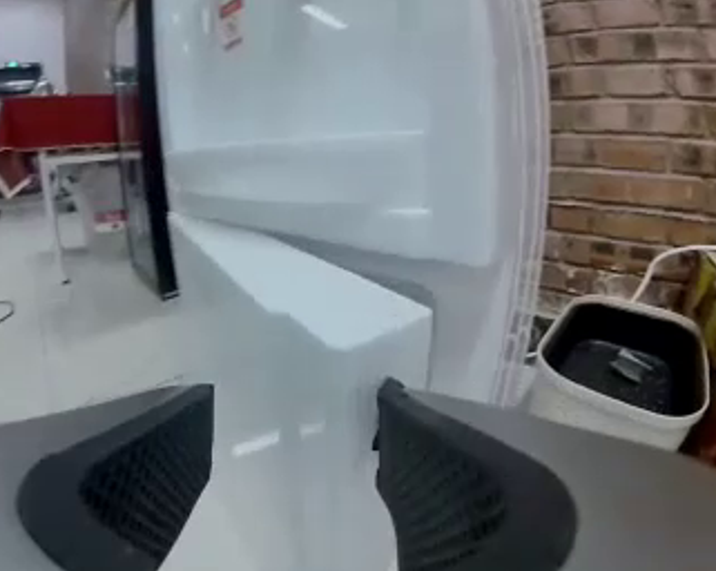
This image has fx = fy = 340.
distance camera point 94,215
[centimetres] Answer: 123.6 centimetres
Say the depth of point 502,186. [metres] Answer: 0.132 metres
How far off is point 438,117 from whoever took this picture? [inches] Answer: 4.9 inches
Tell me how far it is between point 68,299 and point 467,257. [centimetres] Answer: 132.2 centimetres
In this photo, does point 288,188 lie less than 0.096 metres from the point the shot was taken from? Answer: no
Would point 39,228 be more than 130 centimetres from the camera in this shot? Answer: yes
